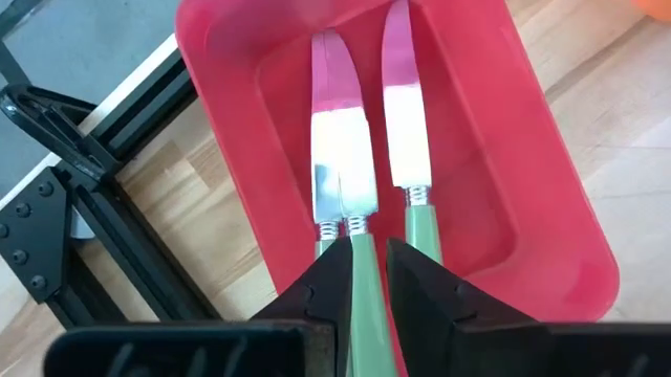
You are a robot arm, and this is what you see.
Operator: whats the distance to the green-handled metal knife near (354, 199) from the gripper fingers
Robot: 1.8 inches.
